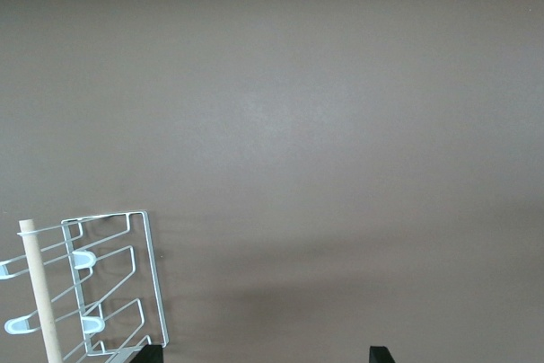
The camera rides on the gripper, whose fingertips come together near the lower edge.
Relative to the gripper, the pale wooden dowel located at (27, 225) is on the left.
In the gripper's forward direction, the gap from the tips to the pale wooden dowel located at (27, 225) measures 20.7 centimeters.
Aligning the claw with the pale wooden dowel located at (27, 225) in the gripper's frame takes 27.0 centimeters to the left and 3.8 centimeters up.
